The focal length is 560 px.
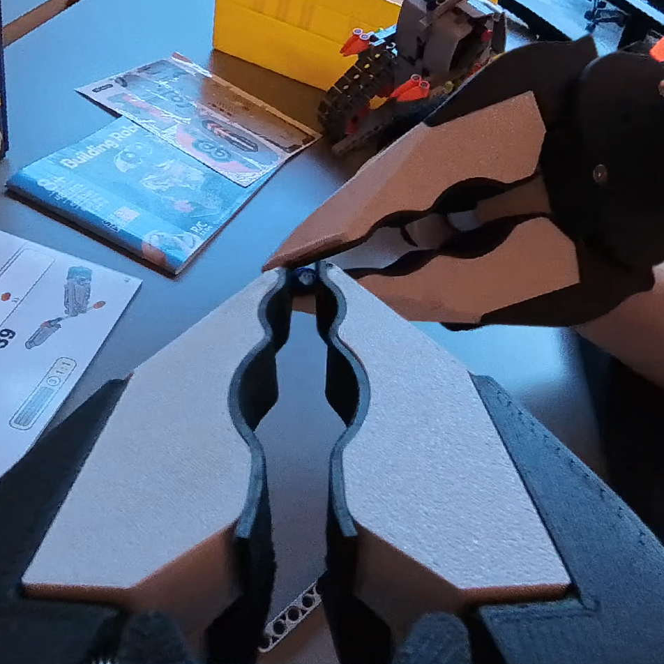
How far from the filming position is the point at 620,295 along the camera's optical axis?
198mm

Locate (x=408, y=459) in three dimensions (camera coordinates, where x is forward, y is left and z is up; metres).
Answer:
(0.081, -0.011, -0.018)

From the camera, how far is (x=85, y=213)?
345 millimetres

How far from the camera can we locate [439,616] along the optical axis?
0.062m

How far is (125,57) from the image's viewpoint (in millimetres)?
499

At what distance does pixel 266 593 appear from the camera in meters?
0.239

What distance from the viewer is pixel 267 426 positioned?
29.5cm

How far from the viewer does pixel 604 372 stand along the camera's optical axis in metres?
0.391

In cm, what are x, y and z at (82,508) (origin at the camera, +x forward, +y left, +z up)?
(7.3, 3.3, -2.3)

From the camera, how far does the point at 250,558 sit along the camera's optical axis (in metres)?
0.073

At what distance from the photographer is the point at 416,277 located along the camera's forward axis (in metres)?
0.166
